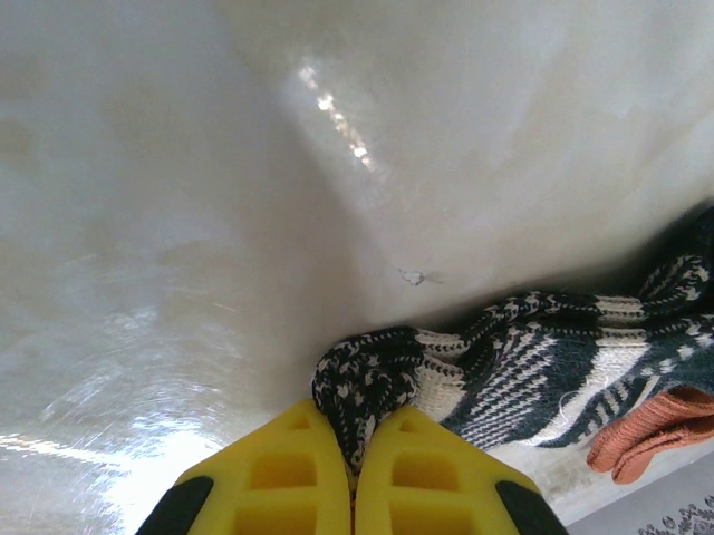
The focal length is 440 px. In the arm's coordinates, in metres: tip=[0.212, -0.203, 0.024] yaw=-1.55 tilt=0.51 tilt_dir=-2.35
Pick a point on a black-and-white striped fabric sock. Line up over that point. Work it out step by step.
Black-and-white striped fabric sock: pixel (541, 368)
Spot straight below the gripper: (333, 381)
Offset right in the picture ≈ 0.047 m
Offset up in the picture ≈ 0.001 m
Picture right, in the arm's axes = (cos(yaw), sin(yaw)) = (cos(-1.55), sin(-1.55)) = (0.021, -1.000)
Picture up, in the arm's axes = (-sin(yaw), cos(yaw)) = (1.000, 0.021)
Move = offset right · picture right + offset up · picture up = 0.047 · (0.021, -1.000) + 0.001 · (1.000, 0.021) = (0.002, -0.047) m
New position = tip + move = (0.212, -0.203) + (0.002, -0.047) = (0.214, -0.250) m
Length of the move = √(0.002² + (-0.047)²) = 0.047 m
Already lined up (within 0.02 m)? 0.047 ≥ 0.02, so no
